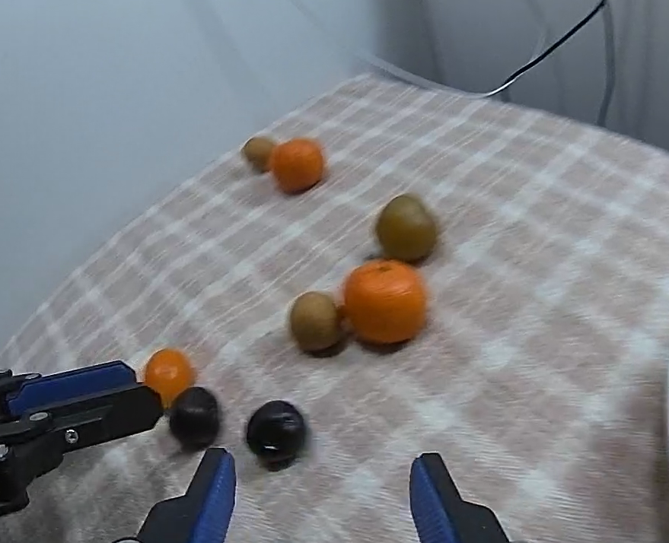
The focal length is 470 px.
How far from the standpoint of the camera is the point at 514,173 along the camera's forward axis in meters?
0.262

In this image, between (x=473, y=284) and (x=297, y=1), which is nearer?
(x=473, y=284)

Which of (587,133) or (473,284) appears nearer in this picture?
(473,284)

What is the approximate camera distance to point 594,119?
16.48 inches

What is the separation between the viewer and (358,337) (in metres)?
0.208

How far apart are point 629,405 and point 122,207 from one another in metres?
0.372

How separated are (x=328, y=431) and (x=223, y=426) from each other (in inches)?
1.91

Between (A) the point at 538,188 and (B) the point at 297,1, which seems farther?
(B) the point at 297,1

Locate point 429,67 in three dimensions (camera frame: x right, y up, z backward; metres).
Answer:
(0.118, 0.258, -0.539)

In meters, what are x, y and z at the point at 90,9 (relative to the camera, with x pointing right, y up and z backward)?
(-0.180, 0.209, -0.282)

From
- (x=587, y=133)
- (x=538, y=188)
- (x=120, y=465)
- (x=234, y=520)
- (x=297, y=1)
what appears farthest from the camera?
(x=297, y=1)

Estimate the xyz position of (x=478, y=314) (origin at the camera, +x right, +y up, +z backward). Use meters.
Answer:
(0.063, -0.018, -0.198)

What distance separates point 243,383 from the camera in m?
0.205

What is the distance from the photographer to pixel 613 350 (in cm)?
16.4

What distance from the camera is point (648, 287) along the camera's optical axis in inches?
7.07

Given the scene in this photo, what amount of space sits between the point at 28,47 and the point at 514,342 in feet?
1.200

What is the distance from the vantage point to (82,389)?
0.175 metres

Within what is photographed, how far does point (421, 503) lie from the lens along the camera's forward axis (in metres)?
0.101

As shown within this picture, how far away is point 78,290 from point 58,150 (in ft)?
0.363

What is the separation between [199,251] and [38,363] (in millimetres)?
136

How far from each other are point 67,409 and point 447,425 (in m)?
0.139

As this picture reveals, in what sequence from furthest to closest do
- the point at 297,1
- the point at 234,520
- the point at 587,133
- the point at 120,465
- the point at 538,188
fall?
the point at 297,1 > the point at 587,133 > the point at 538,188 > the point at 120,465 > the point at 234,520

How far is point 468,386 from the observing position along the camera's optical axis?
173 millimetres
